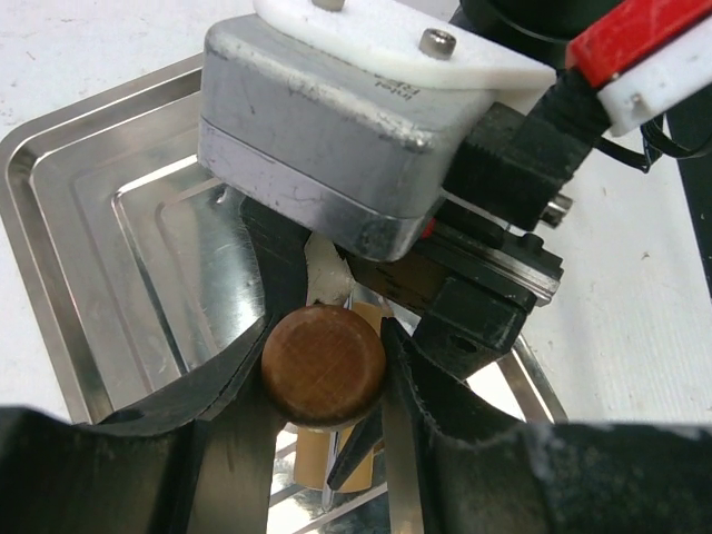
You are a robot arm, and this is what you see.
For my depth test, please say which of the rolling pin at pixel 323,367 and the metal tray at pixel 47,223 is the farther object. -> the metal tray
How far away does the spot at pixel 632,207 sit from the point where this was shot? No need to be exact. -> roughly 13 inches
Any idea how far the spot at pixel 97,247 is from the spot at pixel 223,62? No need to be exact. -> roughly 11 inches
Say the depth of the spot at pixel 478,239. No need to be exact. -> roughly 5 inches
